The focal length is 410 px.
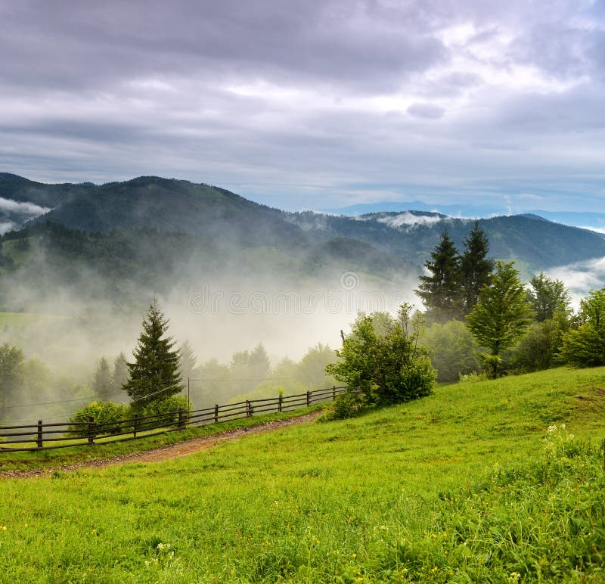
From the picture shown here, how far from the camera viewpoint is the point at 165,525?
384 inches

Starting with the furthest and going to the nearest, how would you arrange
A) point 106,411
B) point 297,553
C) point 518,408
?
point 106,411, point 518,408, point 297,553

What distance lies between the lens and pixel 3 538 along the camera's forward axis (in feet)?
28.0

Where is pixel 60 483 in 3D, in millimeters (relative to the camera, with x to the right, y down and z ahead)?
(-8405, 6642, 14305)

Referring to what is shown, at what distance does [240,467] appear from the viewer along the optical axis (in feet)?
56.0

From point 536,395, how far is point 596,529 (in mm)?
19652

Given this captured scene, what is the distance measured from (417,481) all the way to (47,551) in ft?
29.7

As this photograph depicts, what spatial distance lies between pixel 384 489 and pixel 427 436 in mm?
9308

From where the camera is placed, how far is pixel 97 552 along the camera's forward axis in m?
8.12

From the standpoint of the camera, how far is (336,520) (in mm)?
8867

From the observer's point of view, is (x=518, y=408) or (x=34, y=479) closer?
(x=34, y=479)

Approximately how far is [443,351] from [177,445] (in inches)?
1639

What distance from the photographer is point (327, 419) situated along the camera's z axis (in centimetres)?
3017

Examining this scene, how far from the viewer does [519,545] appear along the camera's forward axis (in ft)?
19.2

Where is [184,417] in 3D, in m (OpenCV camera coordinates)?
(-8.57, 9.12, 29.95)

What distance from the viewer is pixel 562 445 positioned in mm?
10000

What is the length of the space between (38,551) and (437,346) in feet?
182

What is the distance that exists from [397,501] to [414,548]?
3445mm

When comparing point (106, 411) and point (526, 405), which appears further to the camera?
point (106, 411)

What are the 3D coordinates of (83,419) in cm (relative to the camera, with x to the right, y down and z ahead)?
(-2348, 1366, 4409)

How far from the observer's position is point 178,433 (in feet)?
93.4

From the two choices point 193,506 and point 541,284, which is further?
point 541,284

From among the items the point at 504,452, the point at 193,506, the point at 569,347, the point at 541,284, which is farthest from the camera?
the point at 541,284
